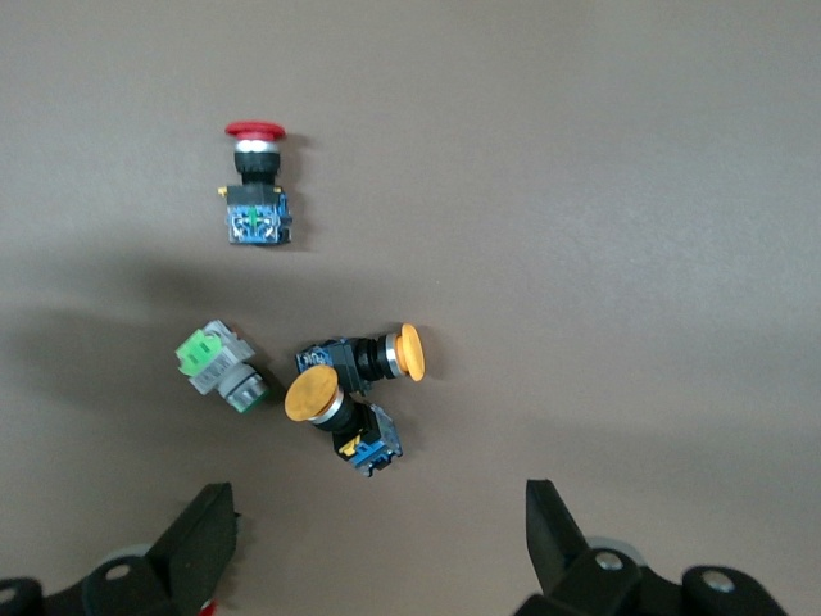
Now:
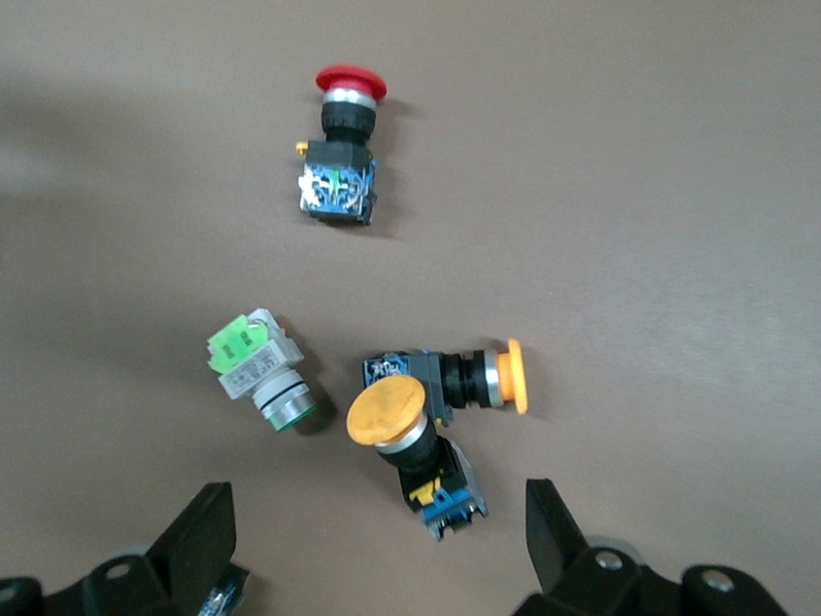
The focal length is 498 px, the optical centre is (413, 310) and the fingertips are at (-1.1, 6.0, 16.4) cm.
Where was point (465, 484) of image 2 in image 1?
[379, 437]
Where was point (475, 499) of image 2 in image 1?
[389, 446]
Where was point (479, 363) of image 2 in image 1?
[381, 347]
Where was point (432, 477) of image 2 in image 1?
[354, 435]
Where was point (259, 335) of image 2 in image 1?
[214, 344]
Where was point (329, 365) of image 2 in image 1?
[274, 356]
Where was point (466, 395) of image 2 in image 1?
[375, 372]
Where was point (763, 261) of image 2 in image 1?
[600, 239]
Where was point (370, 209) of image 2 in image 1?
[287, 232]
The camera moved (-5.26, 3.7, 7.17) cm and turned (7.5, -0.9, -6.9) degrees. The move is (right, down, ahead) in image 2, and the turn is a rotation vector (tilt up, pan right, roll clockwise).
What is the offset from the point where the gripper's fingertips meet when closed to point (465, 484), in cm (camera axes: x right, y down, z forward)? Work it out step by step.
Same point in image 1: (379, 437)
Lens distortion: small
Corrected for the turn = (379, 437) rotated by (-7.5, 0.9, 6.9) degrees = (366, 504)
Shift in x = 366 - 465 = -99 px
Pixels from centre = 366 - 413 = -47 px
Depth = (focal length * move right - pixels from centre * move ahead) / shift = (498 * (-5.26) - (-47) * 7.17) / (-99) = (-2619.48 - (-336.99)) / (-99) = -2282.49 / (-99) = 23.1 cm
Right of the camera = (x - centre x) * depth / focal length = (465 - 413) * 23.1 / 498 = 2.4 cm
Down from the camera = (y - centre y) * depth / focal length = (484 - 310) * 23.1 / 498 = 8.1 cm
From the fingertips = (right, down, depth) - fingertips = (2.4, 8.1, 23.1) - (-1.1, 6.0, 16.4) = (3.5, 2.1, 6.7) cm
Between the fingers? no
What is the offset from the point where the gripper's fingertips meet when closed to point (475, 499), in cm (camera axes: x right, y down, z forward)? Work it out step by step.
Same point in image 1: (389, 446)
Lens distortion: small
Corrected for the turn = (389, 446) rotated by (-7.5, 0.9, 6.9) degrees = (375, 515)
Shift in x = 375 - 475 = -100 px
Pixels from centre = 375 - 413 = -38 px
Depth = (focal length * move right - pixels from centre * move ahead) / shift = (498 * (-5.26) - (-38) * 7.17) / (-100) = (-2619.48 - (-272.46)) / (-100) = -2347.02 / (-100) = 23.5 cm
Right of the camera = (x - centre x) * depth / focal length = (475 - 413) * 23.5 / 498 = 2.9 cm
Down from the camera = (y - centre y) * depth / focal length = (499 - 310) * 23.5 / 498 = 8.9 cm
From the fingertips = (right, down, depth) - fingertips = (2.9, 8.9, 23.5) - (-1.1, 6.0, 16.4) = (4.0, 2.9, 7.1) cm
Between the fingers? no
